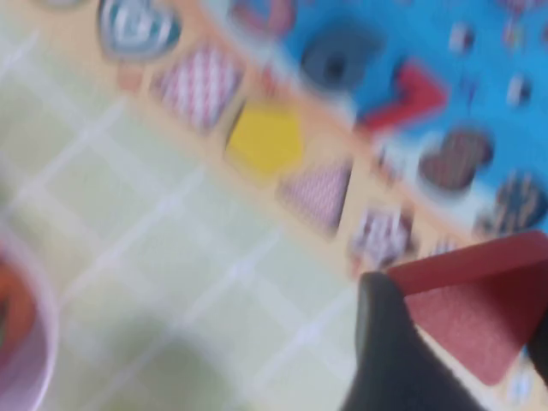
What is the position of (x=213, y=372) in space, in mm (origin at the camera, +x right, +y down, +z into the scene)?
(-26, 78, 251)

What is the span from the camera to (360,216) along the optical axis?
24.8 centimetres

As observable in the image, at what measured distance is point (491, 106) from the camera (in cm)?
24.8

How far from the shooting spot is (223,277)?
248 millimetres

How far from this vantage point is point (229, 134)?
9.51 inches

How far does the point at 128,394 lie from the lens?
250 mm

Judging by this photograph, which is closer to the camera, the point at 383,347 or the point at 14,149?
the point at 383,347

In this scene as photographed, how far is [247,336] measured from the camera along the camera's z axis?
25.0 centimetres

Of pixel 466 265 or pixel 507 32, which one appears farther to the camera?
pixel 507 32

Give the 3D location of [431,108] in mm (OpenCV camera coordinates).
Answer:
(78, -49, 247)

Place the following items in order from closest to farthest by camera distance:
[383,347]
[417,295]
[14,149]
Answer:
1. [383,347]
2. [417,295]
3. [14,149]

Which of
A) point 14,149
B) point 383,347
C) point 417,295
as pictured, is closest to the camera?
point 383,347

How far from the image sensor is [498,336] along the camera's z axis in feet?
0.41

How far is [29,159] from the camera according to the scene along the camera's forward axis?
0.777 ft

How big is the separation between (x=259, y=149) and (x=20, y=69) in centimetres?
11.3

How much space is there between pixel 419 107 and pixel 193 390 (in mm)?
174

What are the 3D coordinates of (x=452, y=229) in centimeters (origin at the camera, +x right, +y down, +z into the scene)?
(9.0, 0.9, 25.1)

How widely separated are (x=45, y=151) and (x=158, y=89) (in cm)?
5.9

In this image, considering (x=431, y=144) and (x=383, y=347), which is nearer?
(x=383, y=347)

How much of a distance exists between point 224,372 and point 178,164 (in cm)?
10.2

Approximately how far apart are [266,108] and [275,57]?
2.3 cm

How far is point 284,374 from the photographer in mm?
253

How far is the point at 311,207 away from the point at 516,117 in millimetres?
107
